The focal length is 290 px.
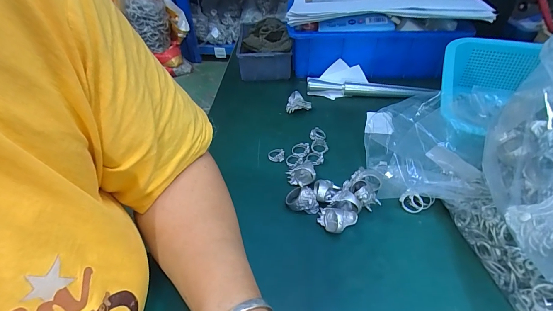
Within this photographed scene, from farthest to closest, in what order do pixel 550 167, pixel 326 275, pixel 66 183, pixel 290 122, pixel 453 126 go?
pixel 290 122 → pixel 453 126 → pixel 326 275 → pixel 550 167 → pixel 66 183

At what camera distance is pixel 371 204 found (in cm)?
31.9

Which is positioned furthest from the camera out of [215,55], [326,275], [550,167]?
[215,55]

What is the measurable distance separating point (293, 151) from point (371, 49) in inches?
9.37

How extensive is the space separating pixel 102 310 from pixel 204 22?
280.9 cm

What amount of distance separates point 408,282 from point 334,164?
156 millimetres

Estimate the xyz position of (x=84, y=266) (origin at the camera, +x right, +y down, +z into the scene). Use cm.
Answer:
(-11.0, 6.4, 16.6)

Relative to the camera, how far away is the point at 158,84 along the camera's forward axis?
218 mm

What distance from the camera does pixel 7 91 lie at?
12.6 cm

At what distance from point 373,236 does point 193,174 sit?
0.626 ft

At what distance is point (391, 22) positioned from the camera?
17.86 inches

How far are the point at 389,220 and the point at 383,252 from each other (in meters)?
0.040

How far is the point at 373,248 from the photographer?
11.34 inches

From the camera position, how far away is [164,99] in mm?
219

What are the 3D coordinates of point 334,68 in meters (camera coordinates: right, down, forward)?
(0.100, -0.150, 0.501)

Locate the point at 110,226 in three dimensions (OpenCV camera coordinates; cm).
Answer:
(-10.4, 4.5, 18.1)

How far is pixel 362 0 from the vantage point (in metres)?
0.527

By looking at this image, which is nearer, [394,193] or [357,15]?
[394,193]

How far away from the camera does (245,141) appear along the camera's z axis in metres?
0.409

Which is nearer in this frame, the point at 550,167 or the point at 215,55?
the point at 550,167

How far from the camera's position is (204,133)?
0.270 m

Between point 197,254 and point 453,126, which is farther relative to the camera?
point 453,126

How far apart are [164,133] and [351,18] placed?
14.35 inches
